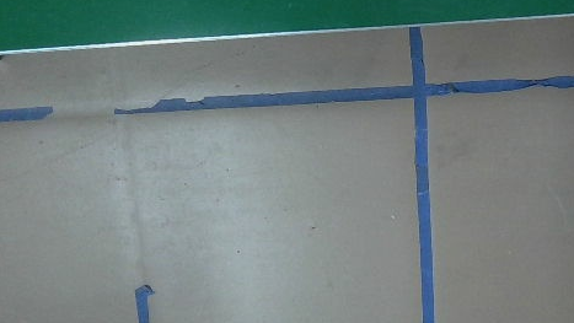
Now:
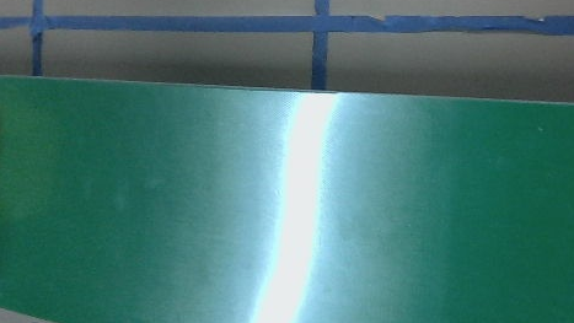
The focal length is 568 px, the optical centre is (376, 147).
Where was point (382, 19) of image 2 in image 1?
out of view
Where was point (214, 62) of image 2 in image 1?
out of view
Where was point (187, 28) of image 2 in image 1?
out of view
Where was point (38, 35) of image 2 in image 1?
out of view
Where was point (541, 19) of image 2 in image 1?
out of view
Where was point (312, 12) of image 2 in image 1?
out of view
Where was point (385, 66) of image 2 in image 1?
out of view
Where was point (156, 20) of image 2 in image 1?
out of view
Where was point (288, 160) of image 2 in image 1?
out of view
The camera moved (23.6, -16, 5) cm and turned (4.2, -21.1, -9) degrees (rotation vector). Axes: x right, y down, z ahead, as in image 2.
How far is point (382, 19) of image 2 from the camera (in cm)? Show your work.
Same point in image 1: out of view, so can't triangulate
Depth by eye ≈ 33.7 cm
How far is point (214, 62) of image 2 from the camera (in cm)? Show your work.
Same point in image 1: out of view, so can't triangulate
Depth by eye ≈ 38.7 cm
